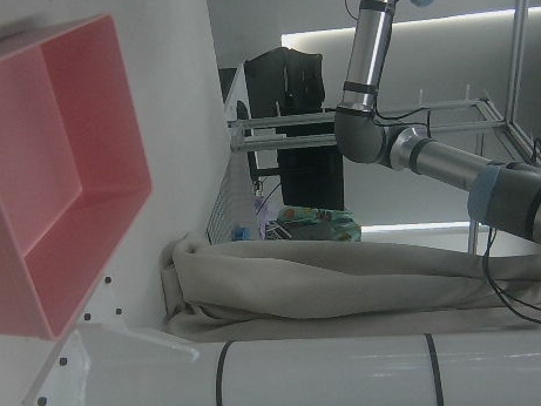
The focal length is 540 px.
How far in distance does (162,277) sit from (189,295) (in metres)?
0.065

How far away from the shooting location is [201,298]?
105.4cm

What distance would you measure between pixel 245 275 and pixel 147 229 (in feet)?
0.675

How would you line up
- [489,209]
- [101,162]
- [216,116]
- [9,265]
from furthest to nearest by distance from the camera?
[216,116]
[489,209]
[101,162]
[9,265]

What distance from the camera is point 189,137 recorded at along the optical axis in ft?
4.418

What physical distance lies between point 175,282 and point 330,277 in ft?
1.007

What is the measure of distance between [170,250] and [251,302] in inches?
8.67

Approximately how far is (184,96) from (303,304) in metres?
0.603

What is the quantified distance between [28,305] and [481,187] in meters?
0.849

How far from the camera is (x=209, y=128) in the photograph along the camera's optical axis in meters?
1.572

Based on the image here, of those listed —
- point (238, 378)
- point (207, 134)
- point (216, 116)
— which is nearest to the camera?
point (238, 378)

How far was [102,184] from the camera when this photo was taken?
750mm

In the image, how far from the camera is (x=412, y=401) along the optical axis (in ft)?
2.085

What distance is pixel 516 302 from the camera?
1.017m

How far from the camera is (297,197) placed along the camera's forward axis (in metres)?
2.738

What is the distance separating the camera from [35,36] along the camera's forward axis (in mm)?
534

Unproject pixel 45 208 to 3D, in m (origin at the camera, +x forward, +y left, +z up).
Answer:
(0.656, 0.275, -0.006)

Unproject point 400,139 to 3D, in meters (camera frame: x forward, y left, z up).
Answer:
(1.326, -0.318, 0.156)

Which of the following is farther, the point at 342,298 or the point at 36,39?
the point at 342,298

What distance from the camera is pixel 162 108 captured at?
1147mm

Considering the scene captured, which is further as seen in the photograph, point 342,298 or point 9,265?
point 342,298

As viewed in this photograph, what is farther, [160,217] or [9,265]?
[160,217]

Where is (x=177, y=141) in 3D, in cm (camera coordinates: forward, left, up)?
(124.0, 21.3, 14.2)
